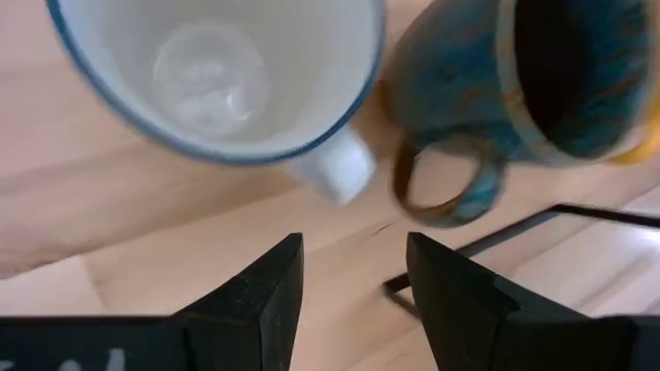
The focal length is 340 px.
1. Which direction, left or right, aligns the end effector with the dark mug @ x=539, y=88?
Right
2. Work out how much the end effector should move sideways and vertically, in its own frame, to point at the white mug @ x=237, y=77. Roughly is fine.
2 in to the left, then 2 in up
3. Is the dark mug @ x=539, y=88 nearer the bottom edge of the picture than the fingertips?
Nope
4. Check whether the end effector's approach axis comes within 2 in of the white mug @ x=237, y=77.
Nope
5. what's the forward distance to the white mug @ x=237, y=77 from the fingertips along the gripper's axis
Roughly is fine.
4 in
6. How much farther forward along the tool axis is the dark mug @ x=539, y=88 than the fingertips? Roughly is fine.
4 in
